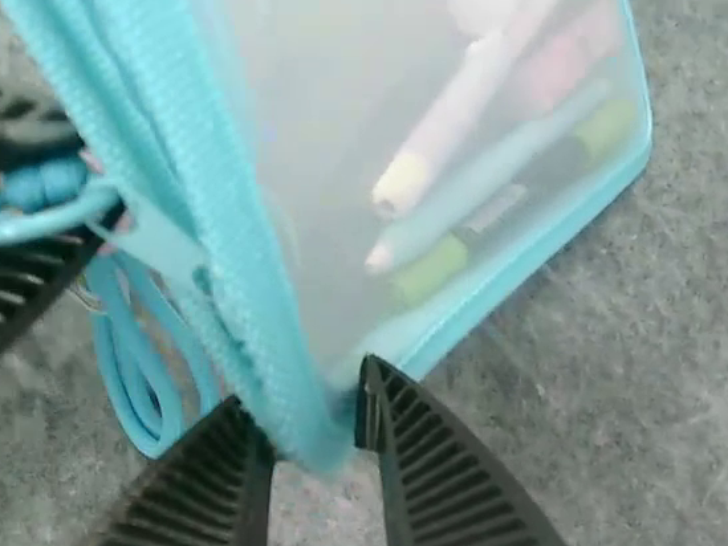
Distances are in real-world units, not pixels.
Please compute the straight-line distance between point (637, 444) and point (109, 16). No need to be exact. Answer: 21cm.
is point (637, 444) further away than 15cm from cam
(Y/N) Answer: Y.
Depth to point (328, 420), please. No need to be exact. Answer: 12cm.
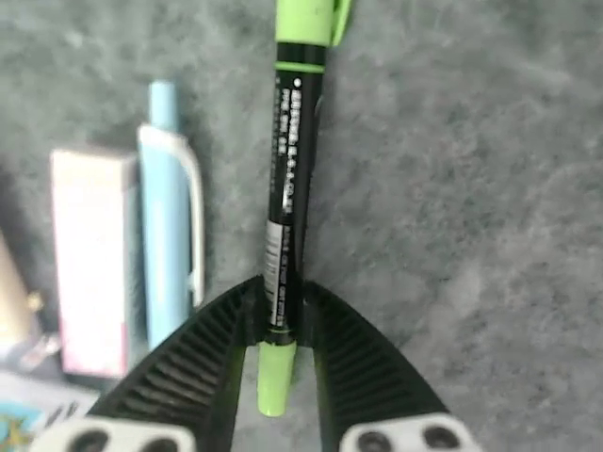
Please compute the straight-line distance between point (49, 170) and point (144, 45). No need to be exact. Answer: 4cm.
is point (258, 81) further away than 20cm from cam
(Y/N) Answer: N.
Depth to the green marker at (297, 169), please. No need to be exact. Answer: 10cm.
